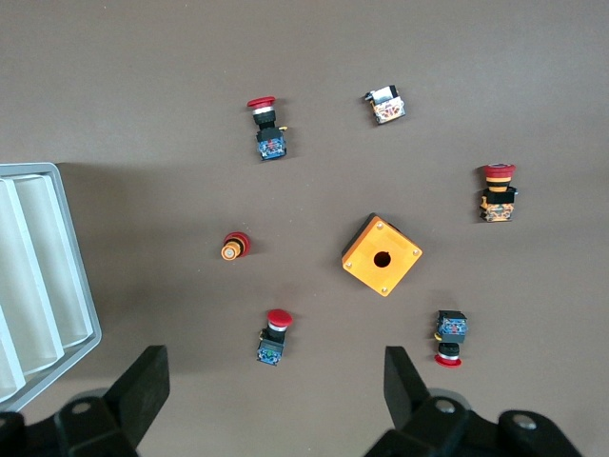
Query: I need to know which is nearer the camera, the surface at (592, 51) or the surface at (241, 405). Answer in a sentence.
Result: It's the surface at (592, 51).
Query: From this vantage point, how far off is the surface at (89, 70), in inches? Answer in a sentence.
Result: The camera is 19.7 inches from the surface at (89, 70).
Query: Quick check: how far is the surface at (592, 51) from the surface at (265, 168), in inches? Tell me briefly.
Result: Roughly 17.4 inches in a straight line.
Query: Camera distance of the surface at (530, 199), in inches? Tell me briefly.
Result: Close to 19.9 inches.
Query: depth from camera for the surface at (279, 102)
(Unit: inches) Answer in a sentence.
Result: Its depth is about 19.5 inches.
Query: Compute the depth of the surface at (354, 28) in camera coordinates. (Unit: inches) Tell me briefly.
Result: About 18.5 inches from the camera.
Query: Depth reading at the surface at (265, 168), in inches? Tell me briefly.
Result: Estimated at 20.3 inches.
